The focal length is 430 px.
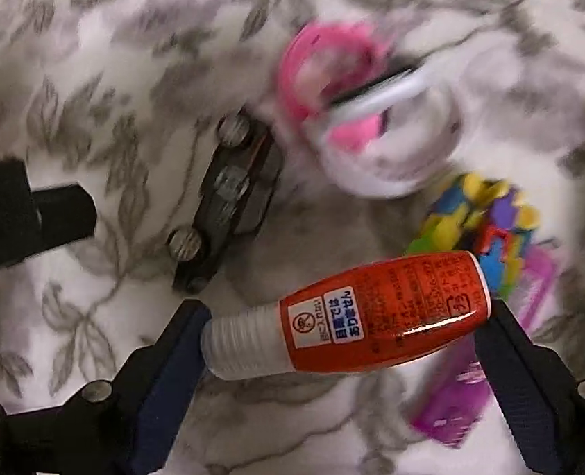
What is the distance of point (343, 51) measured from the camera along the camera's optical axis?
0.189 m

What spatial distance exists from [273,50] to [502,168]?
0.124m

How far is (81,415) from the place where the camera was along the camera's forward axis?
7.4 centimetres

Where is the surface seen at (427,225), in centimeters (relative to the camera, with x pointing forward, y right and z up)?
(13.3, 4.4, 0.4)

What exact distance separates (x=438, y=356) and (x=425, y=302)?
0.055 m

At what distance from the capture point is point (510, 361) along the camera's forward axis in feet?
0.283

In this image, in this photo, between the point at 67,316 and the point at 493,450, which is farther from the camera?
the point at 67,316

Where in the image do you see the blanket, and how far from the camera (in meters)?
(78, 107), 0.214 meters

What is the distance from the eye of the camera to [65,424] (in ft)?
0.229

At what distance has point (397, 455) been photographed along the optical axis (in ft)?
0.450

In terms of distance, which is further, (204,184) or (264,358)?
(204,184)

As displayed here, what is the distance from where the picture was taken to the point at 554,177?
15.3cm

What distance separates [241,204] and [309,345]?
0.063 metres

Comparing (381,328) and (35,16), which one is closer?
(381,328)

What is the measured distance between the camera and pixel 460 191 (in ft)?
0.422

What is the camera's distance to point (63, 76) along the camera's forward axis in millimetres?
225

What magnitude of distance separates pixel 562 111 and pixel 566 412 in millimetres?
149

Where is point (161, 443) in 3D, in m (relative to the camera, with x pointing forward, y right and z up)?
(0.084, -0.030, -0.046)
